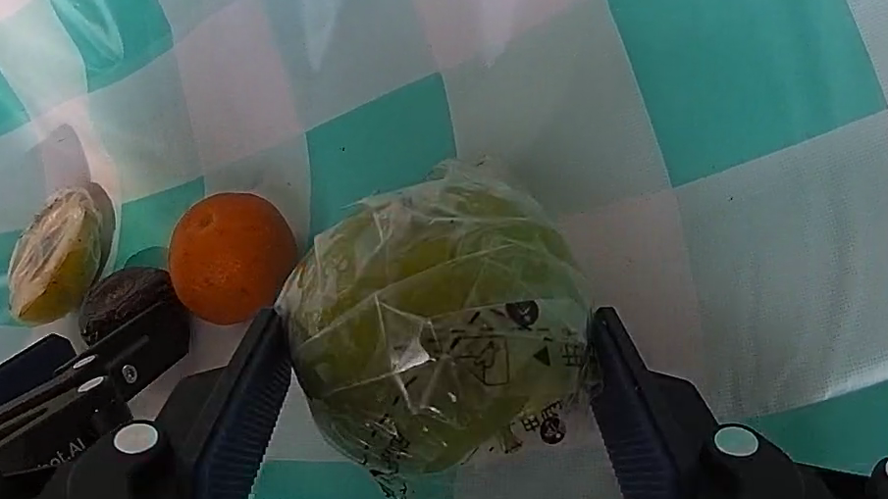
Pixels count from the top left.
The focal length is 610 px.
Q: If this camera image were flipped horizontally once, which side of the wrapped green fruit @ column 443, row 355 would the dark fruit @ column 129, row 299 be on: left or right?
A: right
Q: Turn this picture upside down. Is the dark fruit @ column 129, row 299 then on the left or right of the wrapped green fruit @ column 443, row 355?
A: right
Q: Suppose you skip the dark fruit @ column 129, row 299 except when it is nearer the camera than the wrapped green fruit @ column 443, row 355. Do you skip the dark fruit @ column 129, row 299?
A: yes
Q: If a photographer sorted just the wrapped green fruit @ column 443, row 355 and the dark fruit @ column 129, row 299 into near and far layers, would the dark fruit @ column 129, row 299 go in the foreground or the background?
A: the background
